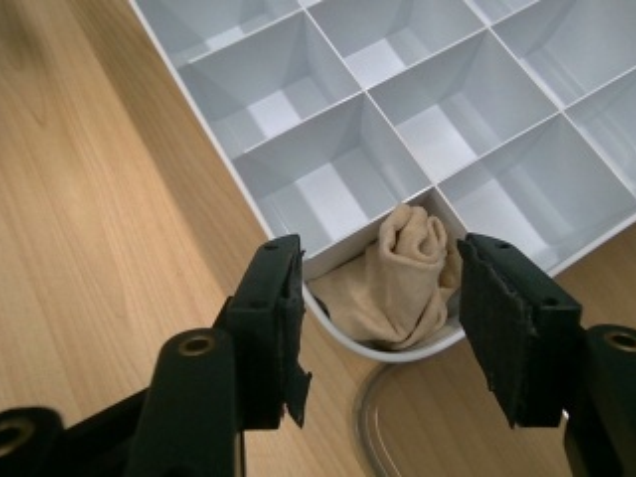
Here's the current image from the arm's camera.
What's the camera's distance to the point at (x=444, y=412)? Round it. 22 cm
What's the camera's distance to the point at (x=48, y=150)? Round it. 28 cm
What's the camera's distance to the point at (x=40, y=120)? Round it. 29 cm
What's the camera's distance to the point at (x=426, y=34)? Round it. 28 cm
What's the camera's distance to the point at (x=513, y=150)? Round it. 23 cm
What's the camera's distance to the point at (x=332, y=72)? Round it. 25 cm
